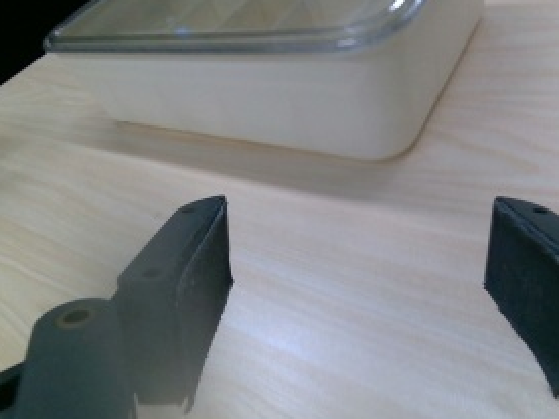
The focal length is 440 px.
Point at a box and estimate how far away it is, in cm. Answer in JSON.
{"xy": [296, 55], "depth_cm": 20.7}
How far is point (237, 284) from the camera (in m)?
0.223
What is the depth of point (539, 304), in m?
0.080
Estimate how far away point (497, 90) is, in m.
0.270
